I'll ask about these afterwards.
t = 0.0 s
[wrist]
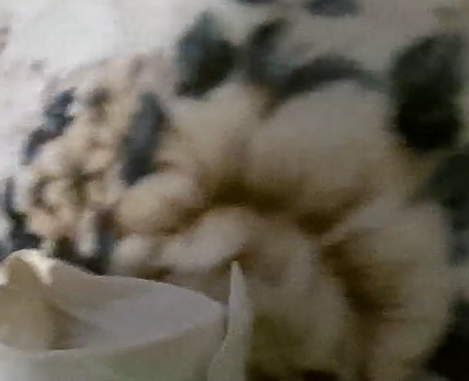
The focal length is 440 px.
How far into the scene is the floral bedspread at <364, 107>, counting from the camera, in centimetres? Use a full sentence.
The z-distance from the camera to the floral bedspread at <364, 107> is 10.8 cm.
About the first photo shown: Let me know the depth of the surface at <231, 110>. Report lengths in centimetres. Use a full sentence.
The camera's distance to the surface at <231, 110> comes out to 12.5 cm.
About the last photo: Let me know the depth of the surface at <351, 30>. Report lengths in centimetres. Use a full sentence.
In camera coordinates, the surface at <351, 30> has a depth of 11.4 cm.
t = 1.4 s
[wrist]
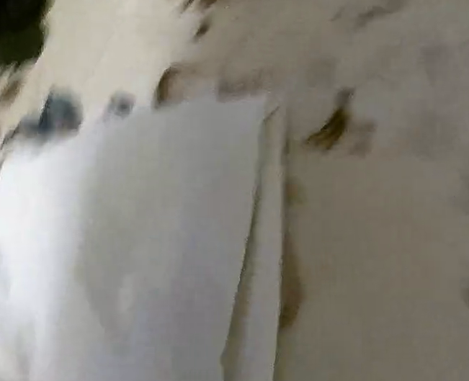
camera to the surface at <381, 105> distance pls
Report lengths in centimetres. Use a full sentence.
Measured from the camera, the surface at <381, 105> is 19.1 cm away.
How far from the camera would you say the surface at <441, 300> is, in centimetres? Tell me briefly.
The depth of the surface at <441, 300> is 15.7 cm.
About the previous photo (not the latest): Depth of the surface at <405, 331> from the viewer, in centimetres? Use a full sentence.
Measured from the camera, the surface at <405, 331> is 9.2 cm away.
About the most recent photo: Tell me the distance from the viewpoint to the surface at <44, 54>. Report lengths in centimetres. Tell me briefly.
The surface at <44, 54> is at a depth of 35.2 cm.
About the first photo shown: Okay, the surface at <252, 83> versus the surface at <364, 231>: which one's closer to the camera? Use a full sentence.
Out of the surface at <252, 83> and the surface at <364, 231>, closest to the camera is the surface at <364, 231>.
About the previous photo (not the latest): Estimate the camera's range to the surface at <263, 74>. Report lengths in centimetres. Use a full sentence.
The distance from the camera to the surface at <263, 74> is 12.3 cm.
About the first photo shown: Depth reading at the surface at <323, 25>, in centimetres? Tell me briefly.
The surface at <323, 25> sits 11.8 cm from the camera.
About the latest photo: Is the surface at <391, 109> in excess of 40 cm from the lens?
nope
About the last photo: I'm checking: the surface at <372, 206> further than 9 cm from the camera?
yep
